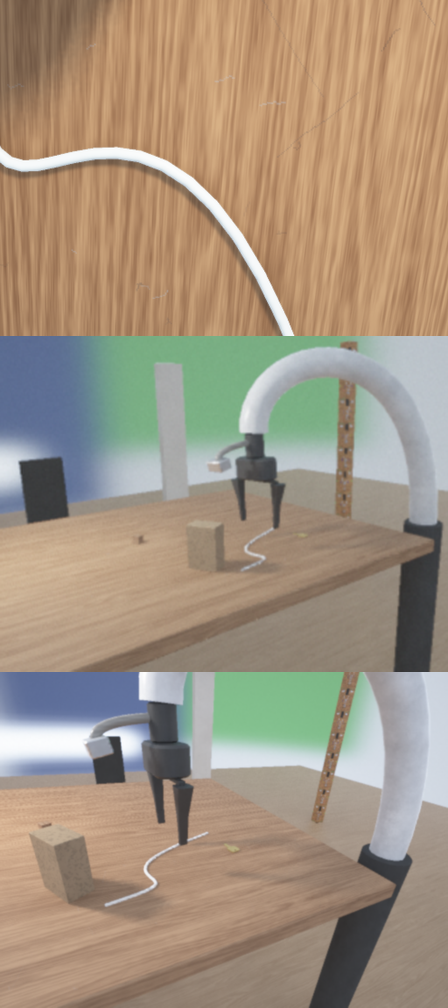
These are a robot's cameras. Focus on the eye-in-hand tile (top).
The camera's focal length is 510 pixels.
How far does the spot at (225, 127) lie from the point of view of this shot? -> It's roughly 18.6 centimeters from the lens.
What's the depth of the spot at (431, 111) in this frame? -> About 18.1 centimeters from the camera.
Report the point-to-point distance between the spot at (431, 111) and the spot at (235, 193). -> I get 7.6 centimeters.
